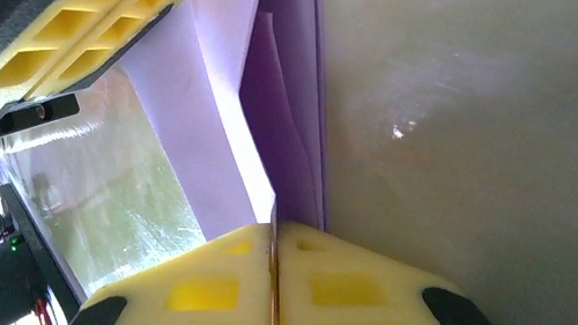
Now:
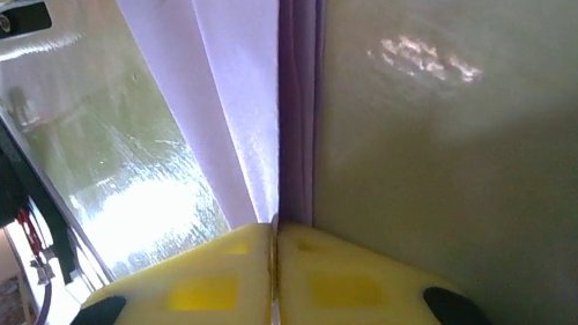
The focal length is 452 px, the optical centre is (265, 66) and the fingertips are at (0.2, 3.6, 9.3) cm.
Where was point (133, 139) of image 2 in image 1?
[157, 227]
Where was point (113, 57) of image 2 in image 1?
[141, 149]
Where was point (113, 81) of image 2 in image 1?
[140, 172]
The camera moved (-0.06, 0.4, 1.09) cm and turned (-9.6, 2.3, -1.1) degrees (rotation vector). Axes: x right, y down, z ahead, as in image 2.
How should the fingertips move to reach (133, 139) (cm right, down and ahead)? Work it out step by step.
In image 1: (157, 227)
Lens distortion: small
Corrected for the turn = (157, 227) rotated by (9.6, -2.3, 1.1) degrees = (140, 145)
Disparity in x = 140 - 133 = 7 px, too small to triangulate
Depth ≈ 14.8 cm
Right of the camera = (x - centre x) × depth / focal length = (133 - 265) × 14.8 / 452 = -4.3 cm
Down from the camera = (y - centre y) × depth / focal length = (139 - 66) × 14.8 / 452 = 2.4 cm
Offset = (right, down, depth) - fingertips = (-4.3, 2.4, 14.8) - (0.2, 3.6, 9.3) = (-4.5, -1.2, 5.5) cm
If I closed now, would that point be between the fingertips? no
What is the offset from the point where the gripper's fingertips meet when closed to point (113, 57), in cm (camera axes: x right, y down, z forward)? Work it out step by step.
In image 1: (141, 149)
Lens distortion: small
Corrected for the turn = (141, 149) rotated by (9.6, -2.3, 1.1) degrees = (123, 70)
Disparity in y = 70 - 57 = 13 px
Pixels from centre = 70 - 66 = 4 px
Depth = (focal length × move down - pixels from centre × move ahead) / disparity = (452 × 0.4 - 4 × 1.09) / 13 = (180.8 - 4.36) / 13 = 176.44 / 13 = 13.6 cm
Right of the camera = (x - centre x) × depth / focal length = (113 - 265) × 13.6 / 452 = -4.6 cm
Down from the camera = (y - centre y) × depth / focal length = (57 - 66) × 13.6 / 452 = -0.3 cm
Offset = (right, down, depth) - fingertips = (-4.6, -0.3, 13.6) - (0.2, 3.6, 9.3) = (-4.8, -3.9, 4.3) cm
If I closed now, would that point be between the fingertips? no
